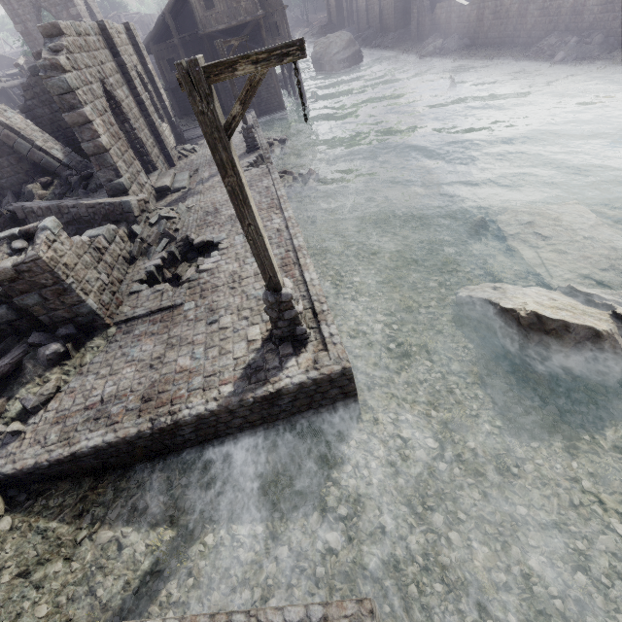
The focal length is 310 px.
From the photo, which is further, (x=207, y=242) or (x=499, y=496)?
(x=207, y=242)

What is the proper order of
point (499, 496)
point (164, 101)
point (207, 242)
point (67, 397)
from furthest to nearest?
point (164, 101)
point (207, 242)
point (67, 397)
point (499, 496)

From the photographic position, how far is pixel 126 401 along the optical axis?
21.3 feet

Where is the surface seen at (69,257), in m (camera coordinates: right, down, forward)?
(-5.94, -1.33, 7.65)

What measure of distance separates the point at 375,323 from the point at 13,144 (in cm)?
2130

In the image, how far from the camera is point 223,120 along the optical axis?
13.5 ft

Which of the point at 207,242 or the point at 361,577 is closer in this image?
the point at 361,577

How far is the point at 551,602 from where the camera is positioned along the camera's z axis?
454 centimetres

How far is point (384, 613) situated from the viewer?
4668mm

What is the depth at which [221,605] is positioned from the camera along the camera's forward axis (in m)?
4.89

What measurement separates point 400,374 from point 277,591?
4.76 metres

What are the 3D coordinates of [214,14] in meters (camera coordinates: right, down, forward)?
(-7.34, -22.52, 23.59)

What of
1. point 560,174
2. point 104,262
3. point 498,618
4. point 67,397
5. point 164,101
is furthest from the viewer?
point 164,101

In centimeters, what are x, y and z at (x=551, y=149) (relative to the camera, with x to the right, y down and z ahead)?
(1149, -773, 1485)

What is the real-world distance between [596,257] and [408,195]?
7.54m

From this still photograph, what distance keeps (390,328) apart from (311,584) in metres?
5.81

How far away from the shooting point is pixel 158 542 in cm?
538

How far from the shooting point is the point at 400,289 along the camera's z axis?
32.1 ft

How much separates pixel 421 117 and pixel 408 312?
65.7ft

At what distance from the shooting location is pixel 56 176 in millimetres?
17844

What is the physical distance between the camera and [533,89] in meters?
20.6

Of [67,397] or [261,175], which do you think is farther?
[261,175]

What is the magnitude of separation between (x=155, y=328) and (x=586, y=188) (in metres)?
16.1
